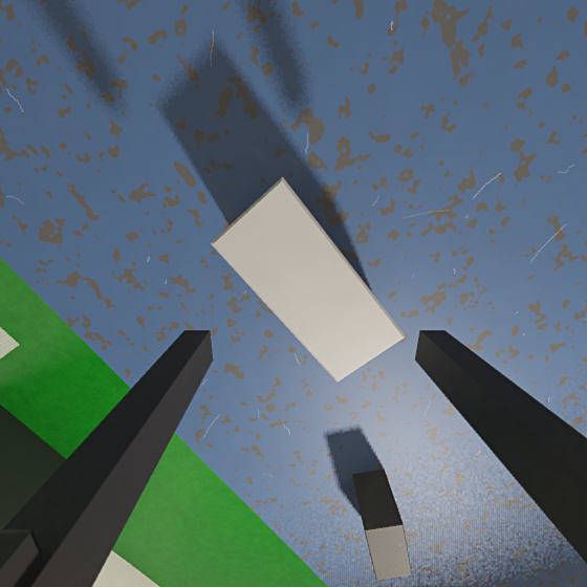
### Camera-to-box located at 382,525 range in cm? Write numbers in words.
Twenty centimetres

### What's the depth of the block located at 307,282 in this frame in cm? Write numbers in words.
Thirteen centimetres

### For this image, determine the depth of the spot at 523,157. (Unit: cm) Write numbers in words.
Sixteen centimetres

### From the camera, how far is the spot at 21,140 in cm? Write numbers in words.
Sixteen centimetres

